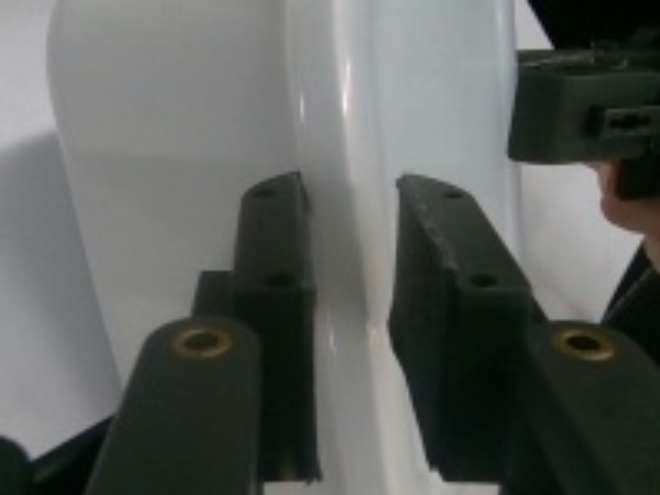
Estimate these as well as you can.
Between pixel (107, 292) and pixel (612, 103), how far is it (cm)? Roughly is fine.

14 centimeters

Please tell me the depth of pixel (44, 110) as seen from the camera. In cm, please. Roughly is fine.

18 centimeters

7.9 centimeters — is pixel (457, 166) closer than that to the camera? Reply YES or NO.

NO

What's the depth to pixel (107, 292) (cm)? Roughly is fine.

16 centimeters

is pixel (176, 424) further away than 3 centimeters from cam
Reply YES or NO.

YES

